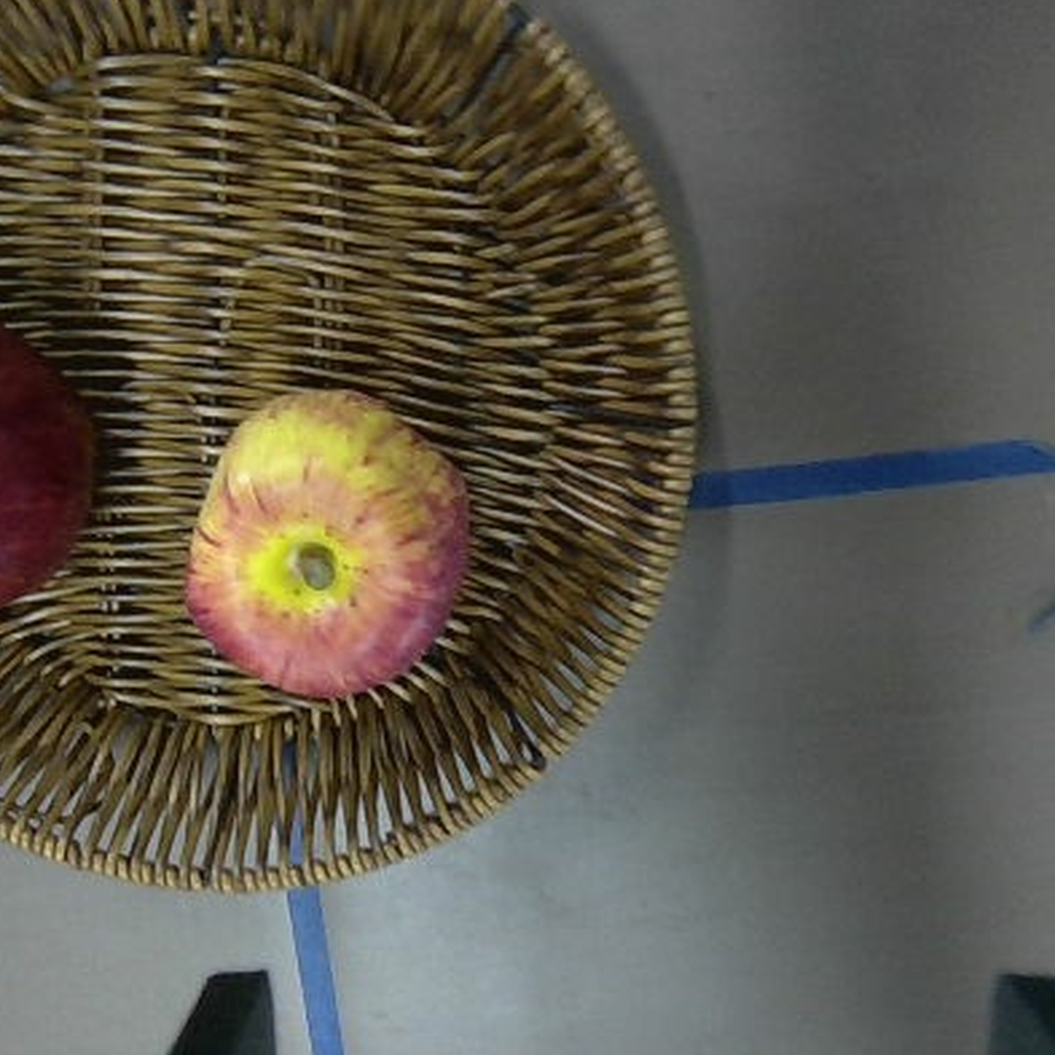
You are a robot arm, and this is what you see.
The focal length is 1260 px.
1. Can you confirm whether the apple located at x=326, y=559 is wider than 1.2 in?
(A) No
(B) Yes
(B) Yes
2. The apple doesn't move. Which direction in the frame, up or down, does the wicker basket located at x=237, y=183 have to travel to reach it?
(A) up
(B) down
(B) down
